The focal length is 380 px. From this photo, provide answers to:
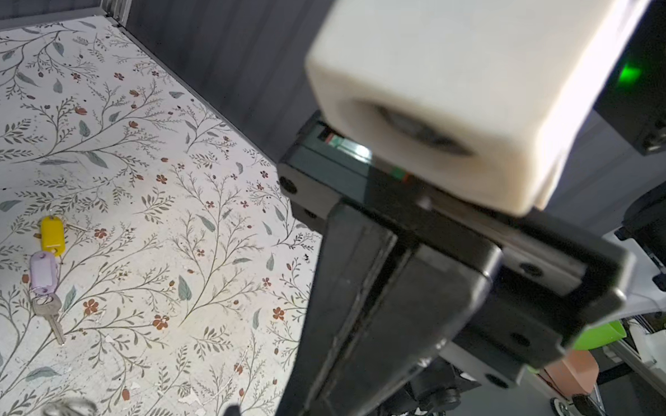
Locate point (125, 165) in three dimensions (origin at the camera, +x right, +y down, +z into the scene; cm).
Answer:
(-29.8, -5.6, 49.8)

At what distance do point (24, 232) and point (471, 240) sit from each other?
17.83 inches

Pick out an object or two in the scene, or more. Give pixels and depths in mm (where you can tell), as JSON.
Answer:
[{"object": "keys", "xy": [51, 232], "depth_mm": 378}, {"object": "key ring", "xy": [44, 273]}]

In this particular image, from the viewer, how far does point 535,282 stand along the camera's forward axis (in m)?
0.117

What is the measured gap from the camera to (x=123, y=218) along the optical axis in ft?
1.478

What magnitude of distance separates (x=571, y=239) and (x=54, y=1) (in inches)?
32.06

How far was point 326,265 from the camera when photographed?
11.0 centimetres

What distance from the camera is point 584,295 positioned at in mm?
114

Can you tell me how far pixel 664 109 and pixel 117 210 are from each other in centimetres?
49.6

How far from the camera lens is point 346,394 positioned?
0.337 feet

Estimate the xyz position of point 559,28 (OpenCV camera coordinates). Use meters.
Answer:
(0.023, -0.017, 0.042)

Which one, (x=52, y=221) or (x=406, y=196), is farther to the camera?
(x=52, y=221)

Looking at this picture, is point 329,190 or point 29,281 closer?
point 329,190

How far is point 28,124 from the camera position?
438mm

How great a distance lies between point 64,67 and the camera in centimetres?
53.0

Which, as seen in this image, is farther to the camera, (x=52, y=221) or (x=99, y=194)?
(x=99, y=194)

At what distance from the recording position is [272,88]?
0.716 meters

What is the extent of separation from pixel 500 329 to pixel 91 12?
32.83 inches
